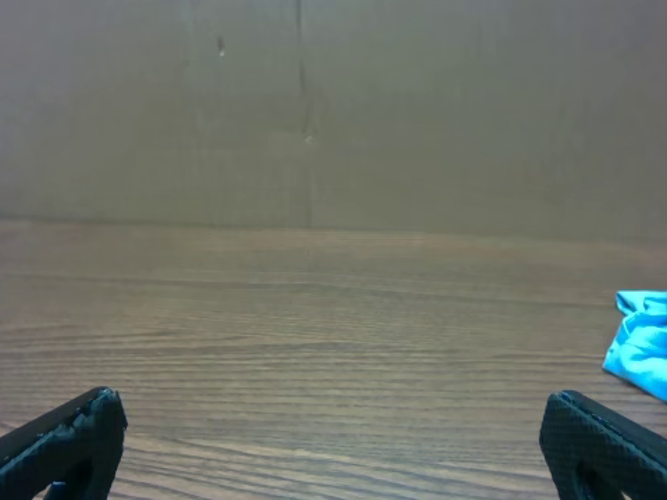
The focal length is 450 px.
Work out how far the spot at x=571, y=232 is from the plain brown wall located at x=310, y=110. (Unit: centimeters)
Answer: 38.1cm.
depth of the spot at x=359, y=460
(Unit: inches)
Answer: 11.8in.
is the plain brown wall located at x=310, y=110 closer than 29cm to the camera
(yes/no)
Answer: No.
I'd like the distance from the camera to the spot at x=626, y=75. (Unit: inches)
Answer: 20.0in.
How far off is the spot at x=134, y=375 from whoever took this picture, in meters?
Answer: 0.380m.
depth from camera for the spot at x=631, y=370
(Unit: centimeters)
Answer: 35.5cm.
